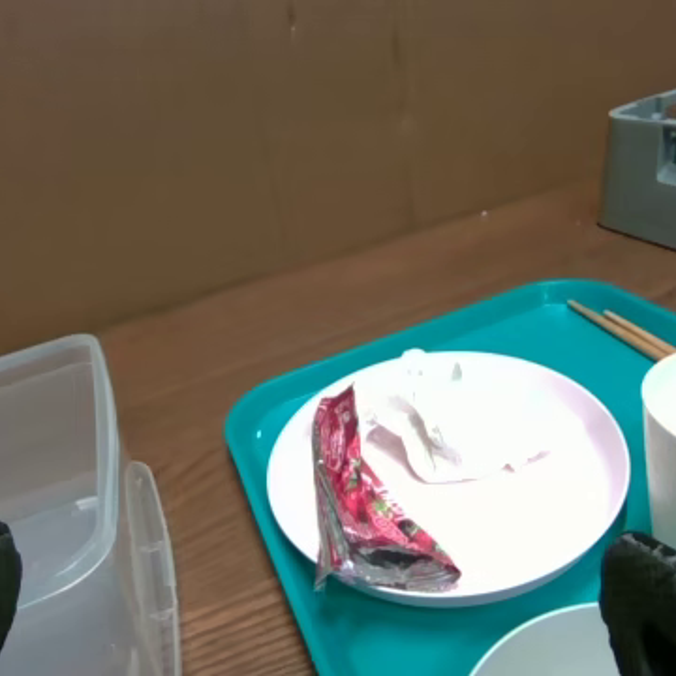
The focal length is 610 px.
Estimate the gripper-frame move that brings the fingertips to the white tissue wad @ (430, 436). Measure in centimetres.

6.2 right, 11.3 down, 19.4 forward

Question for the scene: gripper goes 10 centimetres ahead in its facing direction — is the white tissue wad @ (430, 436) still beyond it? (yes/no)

Yes.

